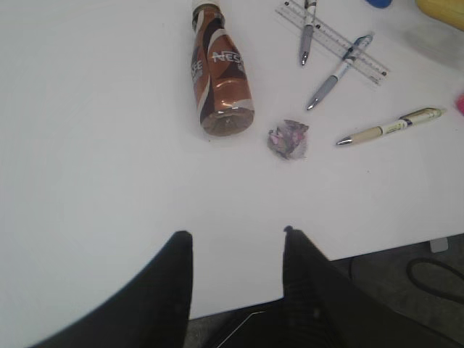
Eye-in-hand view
> Panning a tight window horizontally from the coffee toward the paper ball: is that a pan to the left or right?
right
> If the paper ball and the coffee were packed in a box in reverse order from how the photo shows them, which side would the coffee be on, left or right?
right
